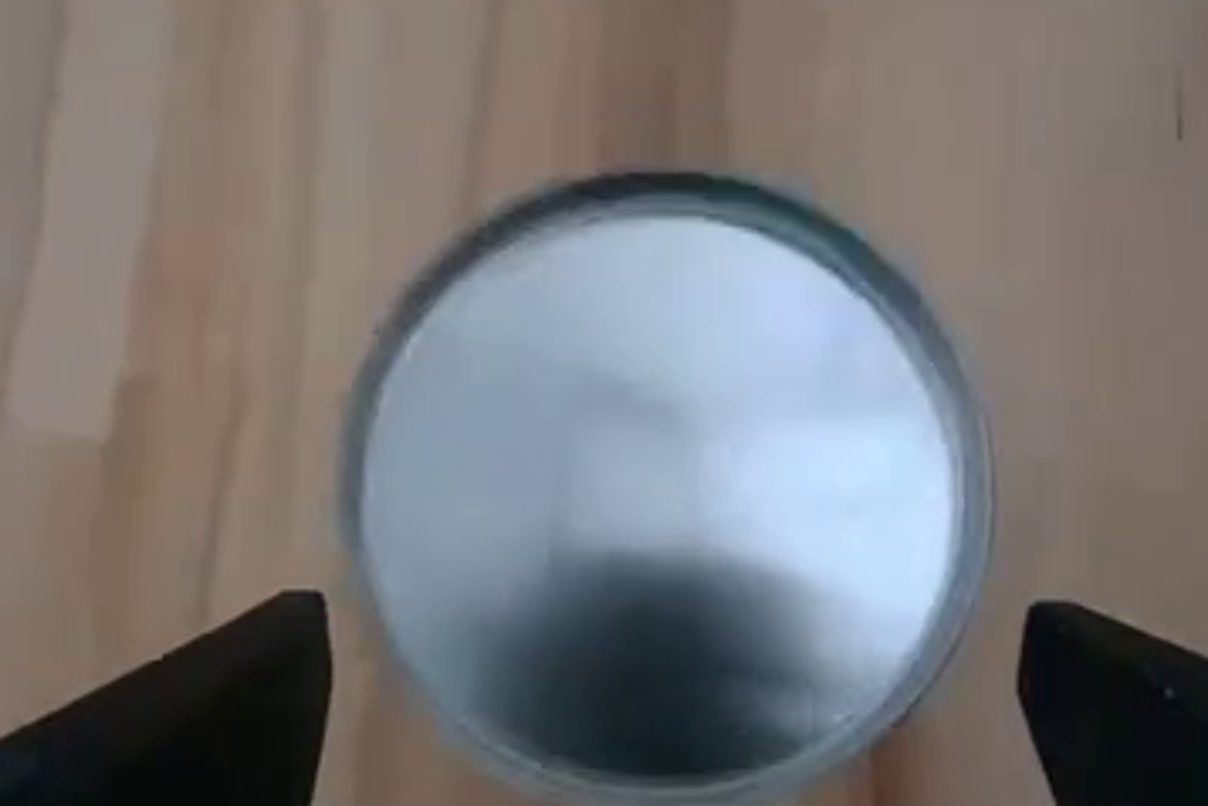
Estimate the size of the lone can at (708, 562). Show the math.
Physical span ≈ 6.9 cm
Opposite edges: (504, 212), (828, 768)
Apparent span = √((828 − 504)² + (768 − 212)²) = 644 px
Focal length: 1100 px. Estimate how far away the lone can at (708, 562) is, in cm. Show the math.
Depth = focal length × physical span / apparent span = 1100 × 6.9 / 644 = 11.8 cm
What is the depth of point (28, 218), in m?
0.228
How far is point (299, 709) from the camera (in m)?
0.095
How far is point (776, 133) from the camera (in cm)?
22.5
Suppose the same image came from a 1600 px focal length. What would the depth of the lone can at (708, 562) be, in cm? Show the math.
Depth = focal length × physical span / apparent span = 1600 × 6.9 / 644 = 17.1 cm
